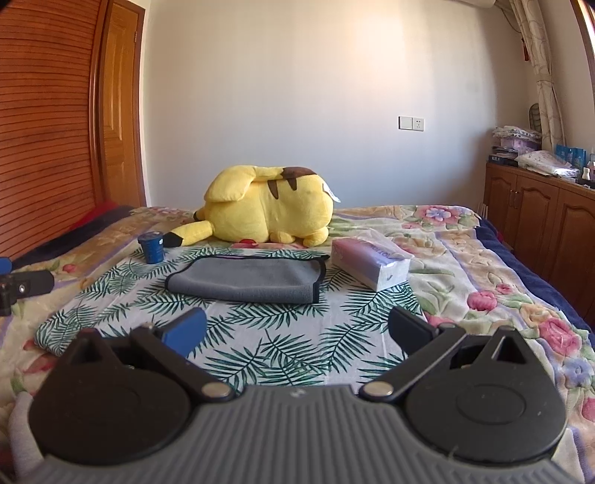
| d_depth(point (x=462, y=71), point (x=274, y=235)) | 0.52 m |
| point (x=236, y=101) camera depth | 1.54 m |
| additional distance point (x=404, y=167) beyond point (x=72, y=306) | 1.18 m |
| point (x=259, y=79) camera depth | 1.48 m |
